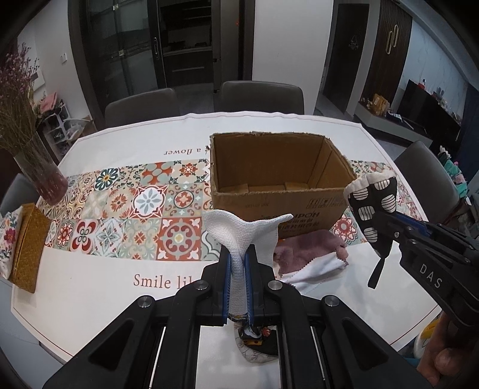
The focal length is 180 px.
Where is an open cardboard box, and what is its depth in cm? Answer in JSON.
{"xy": [278, 179], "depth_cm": 42.8}
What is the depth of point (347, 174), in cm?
28.2
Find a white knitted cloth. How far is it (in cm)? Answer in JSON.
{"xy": [244, 236], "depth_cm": 11.1}
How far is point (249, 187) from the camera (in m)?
0.435
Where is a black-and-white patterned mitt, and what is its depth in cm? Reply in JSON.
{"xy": [373, 197], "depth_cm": 13.7}
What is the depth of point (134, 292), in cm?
28.9
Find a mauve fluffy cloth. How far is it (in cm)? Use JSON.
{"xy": [311, 247], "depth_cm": 33.0}
